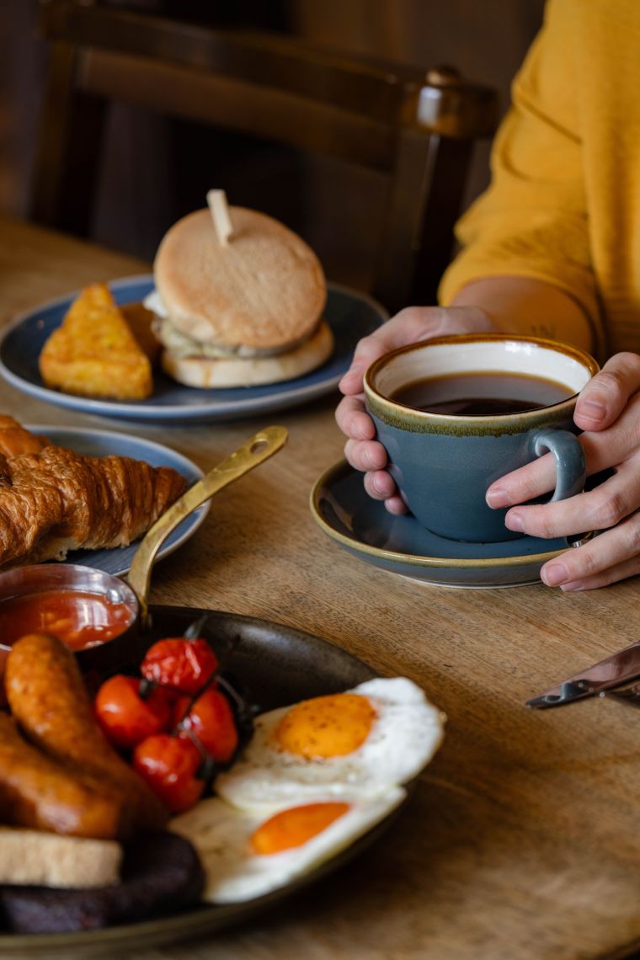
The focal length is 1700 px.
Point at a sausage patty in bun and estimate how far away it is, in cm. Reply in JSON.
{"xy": [239, 302], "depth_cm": 102.8}
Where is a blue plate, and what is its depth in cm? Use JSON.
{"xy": [420, 542], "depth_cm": 81.8}
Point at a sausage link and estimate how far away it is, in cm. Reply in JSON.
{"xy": [70, 720], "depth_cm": 63.5}
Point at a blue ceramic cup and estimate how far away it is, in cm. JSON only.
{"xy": [474, 440], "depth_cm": 76.3}
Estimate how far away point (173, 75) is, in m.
1.410
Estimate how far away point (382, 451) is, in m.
0.808
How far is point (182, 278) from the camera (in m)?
1.033
